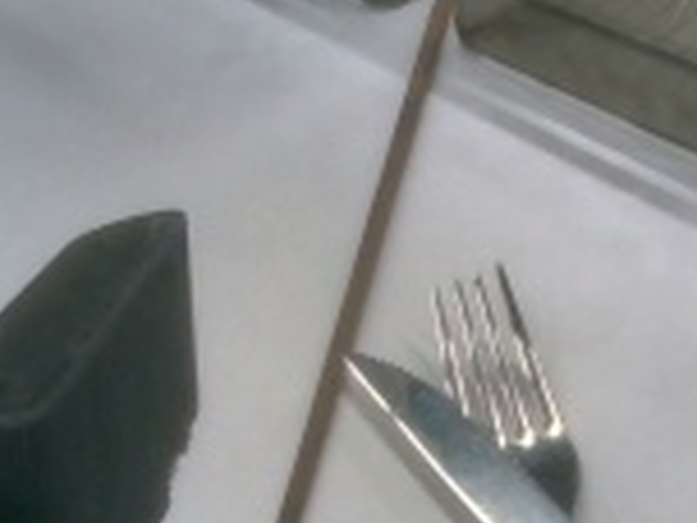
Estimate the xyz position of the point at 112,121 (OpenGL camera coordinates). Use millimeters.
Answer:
(-81, 49, -351)

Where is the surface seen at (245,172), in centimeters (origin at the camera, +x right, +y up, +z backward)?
(-3.2, 2.9, -31.8)

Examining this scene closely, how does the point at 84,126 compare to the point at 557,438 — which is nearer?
the point at 557,438

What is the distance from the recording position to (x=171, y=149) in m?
0.333

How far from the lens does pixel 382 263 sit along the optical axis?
278mm

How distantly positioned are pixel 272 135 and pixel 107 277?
0.816 feet

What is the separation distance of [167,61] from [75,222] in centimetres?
8.8

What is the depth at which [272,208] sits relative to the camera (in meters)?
0.303

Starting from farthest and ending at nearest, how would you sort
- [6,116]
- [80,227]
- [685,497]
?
[6,116] → [80,227] → [685,497]

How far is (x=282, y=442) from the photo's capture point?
0.241m

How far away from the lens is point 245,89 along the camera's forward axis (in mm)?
352

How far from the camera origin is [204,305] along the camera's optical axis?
0.913ft

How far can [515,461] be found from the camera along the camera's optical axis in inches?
8.62

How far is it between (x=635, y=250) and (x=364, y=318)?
0.247 ft

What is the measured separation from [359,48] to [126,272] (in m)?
0.286

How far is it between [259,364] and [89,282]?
17.7 centimetres

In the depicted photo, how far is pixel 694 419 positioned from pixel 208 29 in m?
0.243

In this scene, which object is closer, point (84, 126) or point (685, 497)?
point (685, 497)

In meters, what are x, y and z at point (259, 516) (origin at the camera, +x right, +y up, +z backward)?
(-0.019, -0.056, -0.228)

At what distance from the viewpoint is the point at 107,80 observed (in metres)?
0.371

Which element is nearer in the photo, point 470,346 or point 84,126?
point 470,346

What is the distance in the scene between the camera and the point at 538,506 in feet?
0.689

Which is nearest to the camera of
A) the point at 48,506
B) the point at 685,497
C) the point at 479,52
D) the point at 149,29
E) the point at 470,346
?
the point at 48,506
